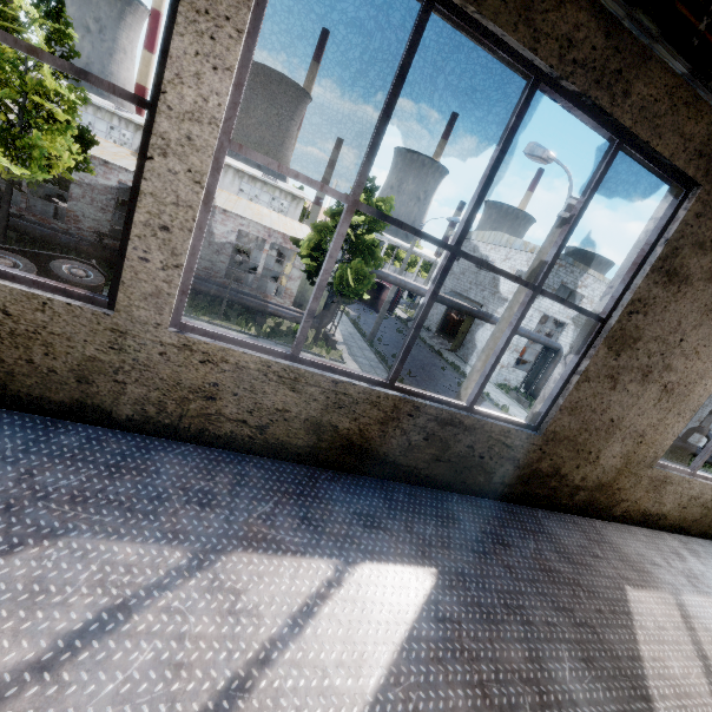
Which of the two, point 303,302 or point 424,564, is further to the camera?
point 303,302

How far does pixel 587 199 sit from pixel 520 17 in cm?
142

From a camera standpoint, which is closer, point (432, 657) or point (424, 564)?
point (432, 657)

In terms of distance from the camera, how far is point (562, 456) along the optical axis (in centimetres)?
427

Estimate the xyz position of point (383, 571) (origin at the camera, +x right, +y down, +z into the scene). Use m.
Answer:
(0.20, 1.55, 2.68)

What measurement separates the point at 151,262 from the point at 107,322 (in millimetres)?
531

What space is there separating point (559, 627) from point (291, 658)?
7.16 feet

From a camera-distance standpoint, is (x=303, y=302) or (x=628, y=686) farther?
(x=303, y=302)

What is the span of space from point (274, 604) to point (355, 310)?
36.1 meters

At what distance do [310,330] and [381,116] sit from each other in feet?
72.9

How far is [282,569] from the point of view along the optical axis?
7.74 feet

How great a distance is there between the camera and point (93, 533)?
6.86 feet

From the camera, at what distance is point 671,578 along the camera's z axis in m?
4.27

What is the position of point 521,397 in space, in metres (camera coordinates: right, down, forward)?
(12.54, 3.20, 28.65)

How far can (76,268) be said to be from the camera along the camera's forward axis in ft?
34.9

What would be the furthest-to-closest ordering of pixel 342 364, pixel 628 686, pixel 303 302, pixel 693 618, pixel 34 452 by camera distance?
pixel 303 302
pixel 342 364
pixel 693 618
pixel 628 686
pixel 34 452

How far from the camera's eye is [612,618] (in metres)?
3.21

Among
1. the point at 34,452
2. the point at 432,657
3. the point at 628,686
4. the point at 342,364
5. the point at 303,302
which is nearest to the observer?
the point at 432,657

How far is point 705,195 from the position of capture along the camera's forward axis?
3.36 m

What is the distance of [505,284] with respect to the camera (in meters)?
34.6

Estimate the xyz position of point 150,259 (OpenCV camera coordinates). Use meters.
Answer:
(-1.37, -0.64, 2.52)

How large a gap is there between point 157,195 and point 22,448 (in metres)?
1.85

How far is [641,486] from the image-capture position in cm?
485
